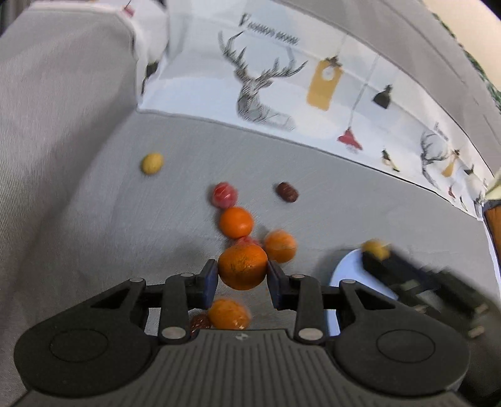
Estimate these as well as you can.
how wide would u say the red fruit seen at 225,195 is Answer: The red fruit seen at 225,195: about 3.0 cm.
